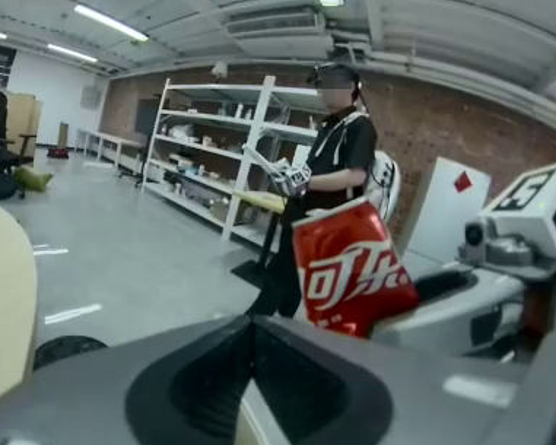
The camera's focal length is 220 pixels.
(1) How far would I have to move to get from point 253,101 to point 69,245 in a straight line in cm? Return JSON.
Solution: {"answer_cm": 261}
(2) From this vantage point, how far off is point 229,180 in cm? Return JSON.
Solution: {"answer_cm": 295}
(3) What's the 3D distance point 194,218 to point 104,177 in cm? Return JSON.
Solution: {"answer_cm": 213}
